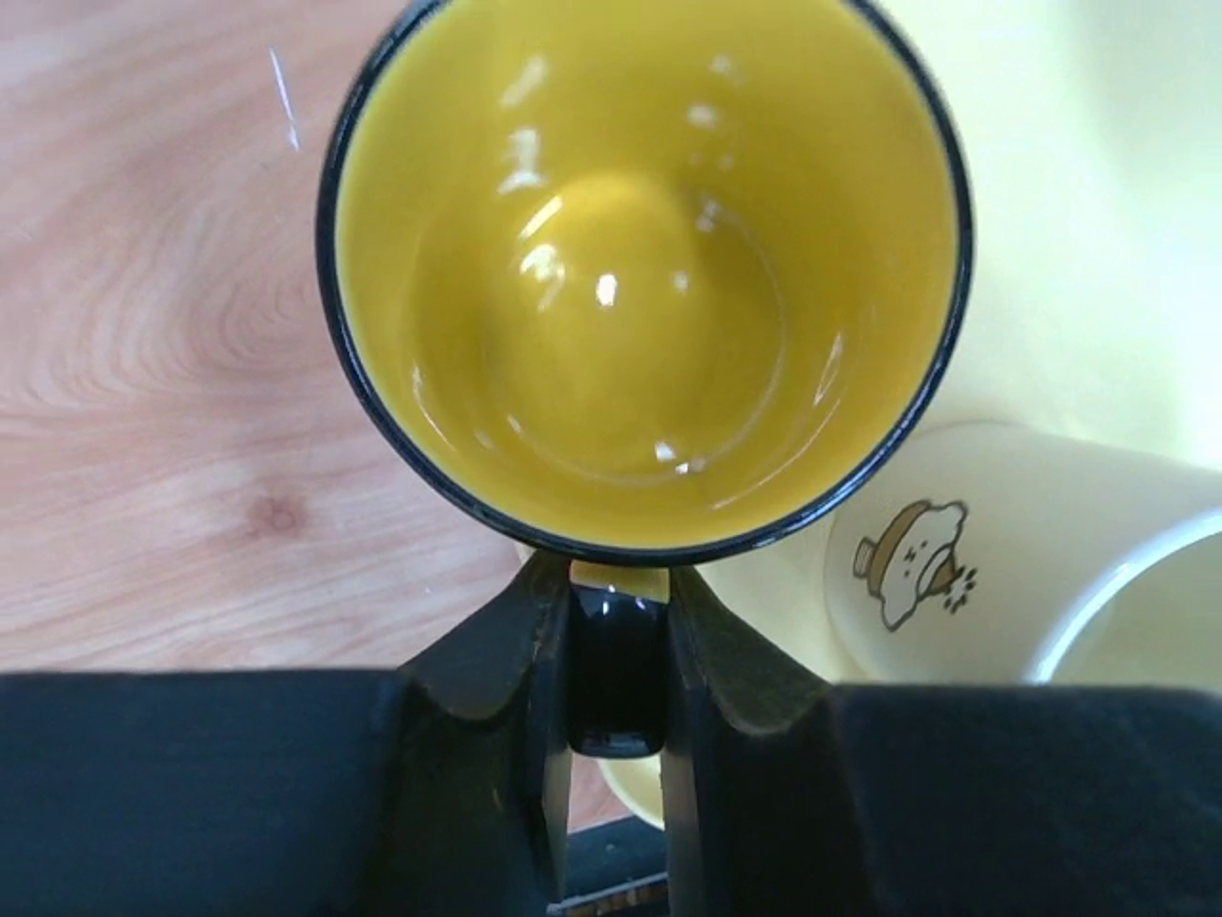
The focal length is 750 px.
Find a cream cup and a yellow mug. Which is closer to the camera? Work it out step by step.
Cream cup: at (1032, 554), depth ≈ 12.2 cm
Yellow mug: at (650, 270), depth ≈ 14.6 cm
Comparison: 12.2 < 14.6
Answer: cream cup
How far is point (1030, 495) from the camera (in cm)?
13.7
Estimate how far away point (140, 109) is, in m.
0.178
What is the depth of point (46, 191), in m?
0.181
